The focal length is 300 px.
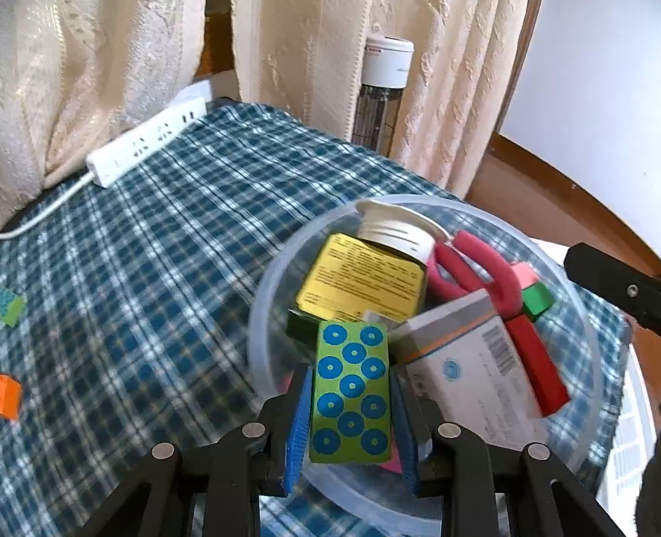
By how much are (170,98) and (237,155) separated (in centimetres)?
14.2

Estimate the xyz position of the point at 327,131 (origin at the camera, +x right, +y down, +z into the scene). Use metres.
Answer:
(-0.009, -0.250, 0.513)

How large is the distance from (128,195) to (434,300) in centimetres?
31.7

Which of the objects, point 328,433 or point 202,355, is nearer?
point 328,433

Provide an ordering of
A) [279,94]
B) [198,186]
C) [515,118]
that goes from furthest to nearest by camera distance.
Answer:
[515,118] → [279,94] → [198,186]

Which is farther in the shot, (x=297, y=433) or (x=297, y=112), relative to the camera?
(x=297, y=112)

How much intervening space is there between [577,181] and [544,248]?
2091 millimetres

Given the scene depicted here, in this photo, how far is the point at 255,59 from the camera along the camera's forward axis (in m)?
0.420

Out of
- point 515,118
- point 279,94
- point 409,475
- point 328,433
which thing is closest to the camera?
point 409,475

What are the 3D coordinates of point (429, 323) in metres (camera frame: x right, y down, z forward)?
(0.044, 0.024, 0.130)

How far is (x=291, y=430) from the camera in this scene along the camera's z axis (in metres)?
0.077

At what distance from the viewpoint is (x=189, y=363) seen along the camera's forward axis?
16.3 centimetres

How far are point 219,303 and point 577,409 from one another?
0.261m

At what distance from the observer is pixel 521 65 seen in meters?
1.516

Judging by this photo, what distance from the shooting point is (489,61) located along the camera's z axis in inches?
33.93

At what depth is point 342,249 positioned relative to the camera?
17.5cm

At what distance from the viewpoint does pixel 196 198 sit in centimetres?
26.4

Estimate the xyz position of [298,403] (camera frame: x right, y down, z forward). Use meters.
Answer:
(-0.011, 0.043, 0.091)

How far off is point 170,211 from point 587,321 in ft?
1.167

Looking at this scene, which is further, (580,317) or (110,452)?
(580,317)

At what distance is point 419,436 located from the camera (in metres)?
0.072

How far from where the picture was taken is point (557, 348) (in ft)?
0.575

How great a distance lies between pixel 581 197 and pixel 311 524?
2645 mm
